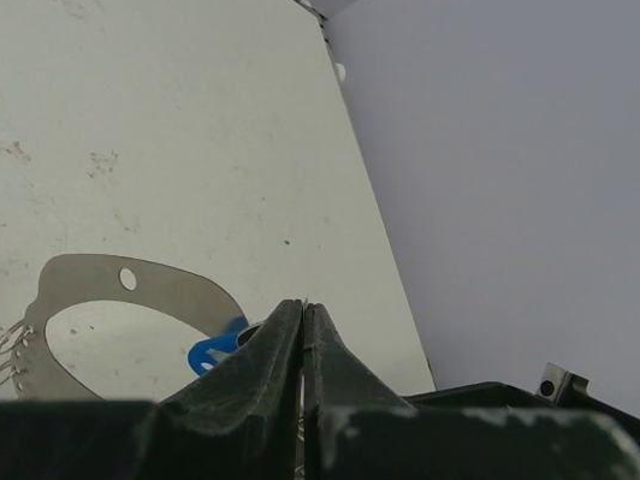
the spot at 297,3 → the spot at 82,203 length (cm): 62.0
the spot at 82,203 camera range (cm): 38.1
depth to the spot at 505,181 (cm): 82.3
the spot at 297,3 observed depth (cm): 86.4
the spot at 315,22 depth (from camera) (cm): 90.5
